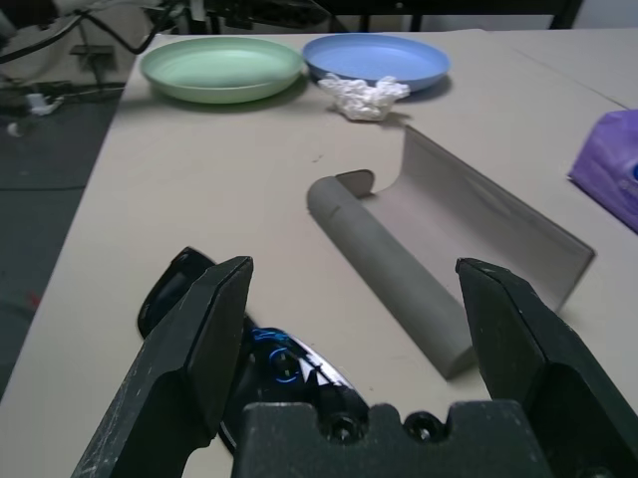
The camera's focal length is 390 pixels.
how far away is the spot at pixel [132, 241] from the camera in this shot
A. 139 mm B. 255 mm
B
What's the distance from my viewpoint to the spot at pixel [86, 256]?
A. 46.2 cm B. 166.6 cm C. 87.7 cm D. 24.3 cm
D
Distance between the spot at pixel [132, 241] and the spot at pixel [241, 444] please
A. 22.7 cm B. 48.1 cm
A
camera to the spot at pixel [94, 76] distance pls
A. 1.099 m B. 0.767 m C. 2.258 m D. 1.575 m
C
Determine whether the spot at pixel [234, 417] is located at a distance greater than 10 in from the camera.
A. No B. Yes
A
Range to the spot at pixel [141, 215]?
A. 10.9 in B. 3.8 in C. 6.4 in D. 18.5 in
A
